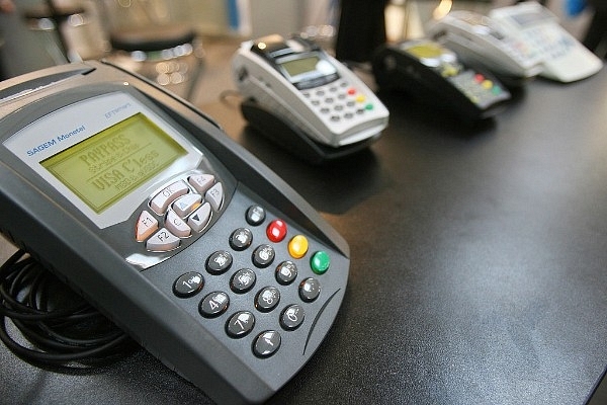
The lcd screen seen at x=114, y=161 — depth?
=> It's 32.4 cm away.
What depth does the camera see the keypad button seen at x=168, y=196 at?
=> The camera is 32.4 cm from the keypad button seen at x=168, y=196.
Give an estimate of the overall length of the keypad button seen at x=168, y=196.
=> About 2.3 cm, I think.
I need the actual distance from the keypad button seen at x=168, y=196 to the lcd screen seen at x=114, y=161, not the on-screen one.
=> I'd say 3.5 cm.
